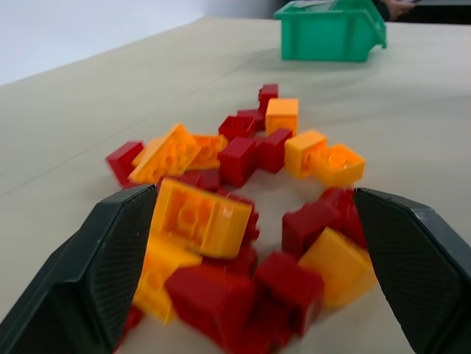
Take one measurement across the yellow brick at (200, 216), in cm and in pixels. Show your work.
Real size ~ 3.3 cm
Endpoints: (192, 252), (207, 192)
Size in the image = sqrt((207 - 192)**2 + (252 - 192)**2) = 62 px
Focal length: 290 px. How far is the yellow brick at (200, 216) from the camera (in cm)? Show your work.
Distance = focal length * real size / size in the image = 290 * 3.3 / 62 = 15.4 cm
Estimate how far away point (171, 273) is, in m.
0.140
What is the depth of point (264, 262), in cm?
14.1
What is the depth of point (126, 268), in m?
0.073
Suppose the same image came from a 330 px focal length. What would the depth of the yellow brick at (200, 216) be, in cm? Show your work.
Distance = focal length * real size / size in the image = 330 * 3.3 / 62 = 17.6 cm
